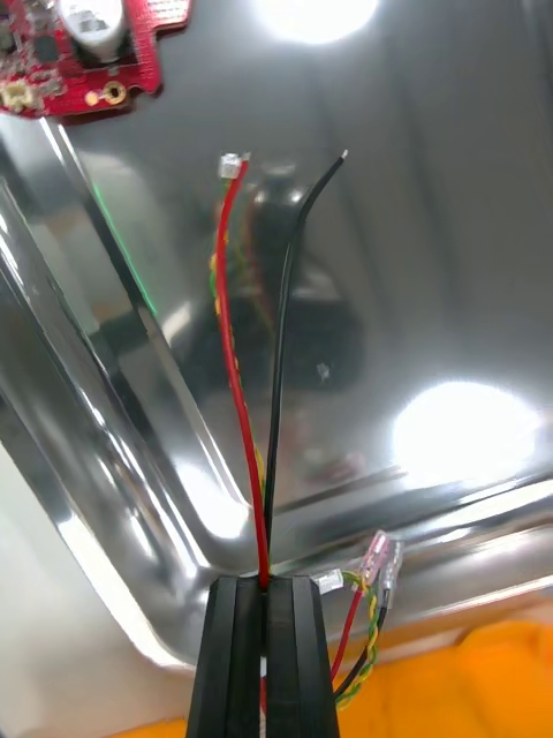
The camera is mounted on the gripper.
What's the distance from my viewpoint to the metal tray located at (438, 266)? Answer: About 6.2 inches
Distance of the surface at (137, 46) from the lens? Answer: About 5.3 inches
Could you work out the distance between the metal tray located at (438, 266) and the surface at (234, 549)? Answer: About 5.5 inches
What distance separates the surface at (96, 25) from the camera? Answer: About 4.8 inches
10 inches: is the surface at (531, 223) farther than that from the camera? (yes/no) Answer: No
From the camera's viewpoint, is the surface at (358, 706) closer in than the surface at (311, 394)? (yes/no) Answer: No
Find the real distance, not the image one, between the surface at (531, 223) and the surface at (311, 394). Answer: About 3.8 inches
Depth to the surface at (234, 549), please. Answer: About 7.7 inches
